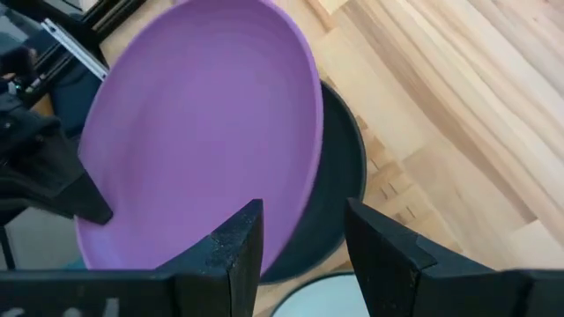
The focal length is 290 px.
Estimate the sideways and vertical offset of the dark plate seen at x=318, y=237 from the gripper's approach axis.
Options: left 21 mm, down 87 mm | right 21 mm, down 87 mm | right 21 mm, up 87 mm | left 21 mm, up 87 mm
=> right 21 mm, down 87 mm
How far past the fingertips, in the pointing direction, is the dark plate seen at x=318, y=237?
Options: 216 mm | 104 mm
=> 104 mm
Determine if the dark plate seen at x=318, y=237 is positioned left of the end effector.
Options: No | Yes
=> No
